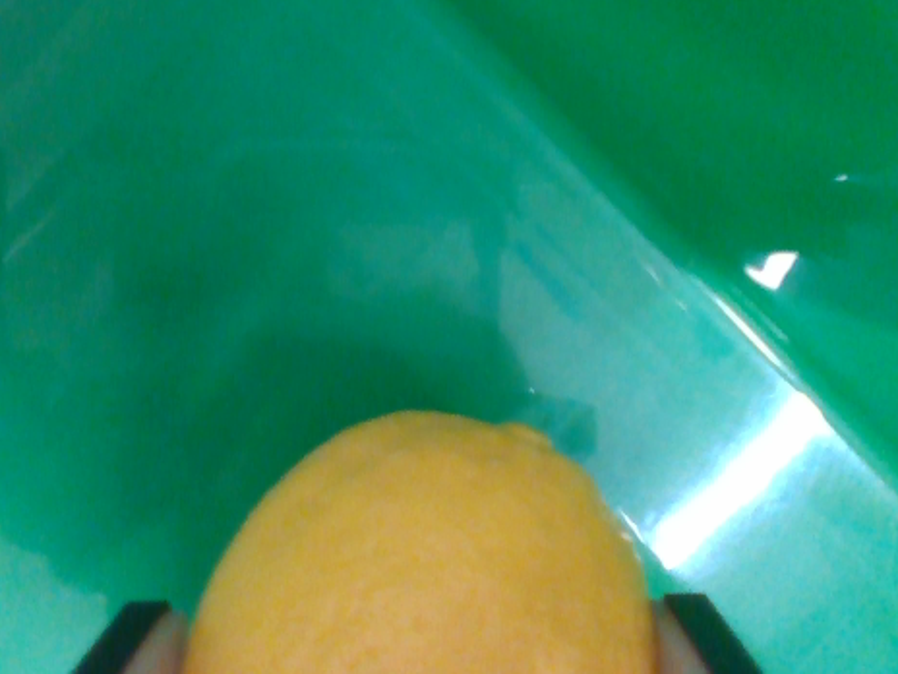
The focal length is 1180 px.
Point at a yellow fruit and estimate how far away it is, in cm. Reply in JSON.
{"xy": [436, 543], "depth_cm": 11.9}
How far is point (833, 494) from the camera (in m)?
0.182
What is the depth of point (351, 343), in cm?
16.8
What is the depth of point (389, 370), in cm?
16.9
